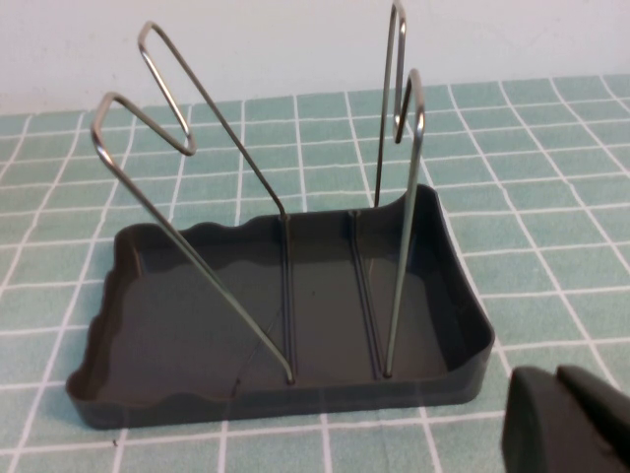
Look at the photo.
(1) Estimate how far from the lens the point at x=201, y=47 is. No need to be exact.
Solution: 57 cm.
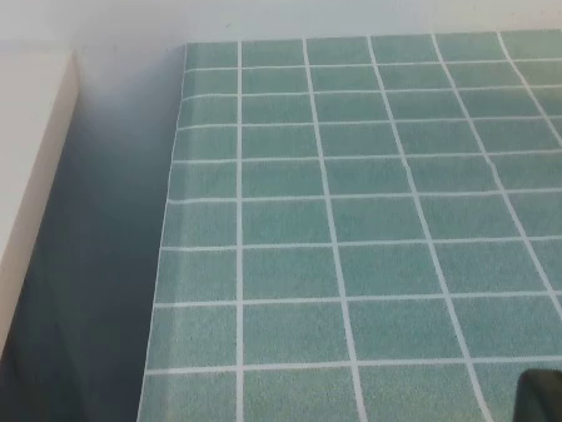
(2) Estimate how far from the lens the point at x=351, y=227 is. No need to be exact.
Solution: 40 cm.
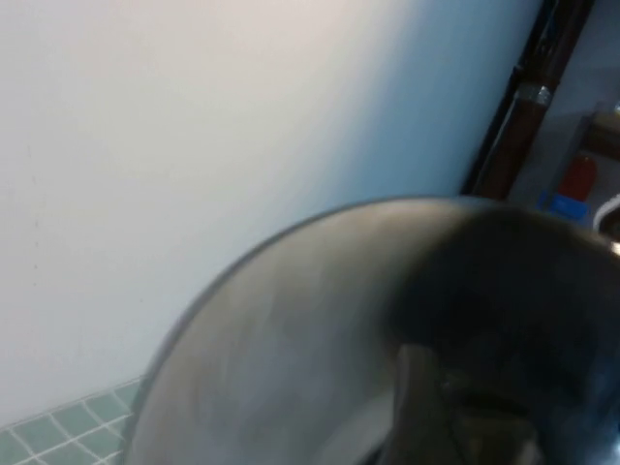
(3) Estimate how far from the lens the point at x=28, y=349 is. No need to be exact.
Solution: 53 cm.
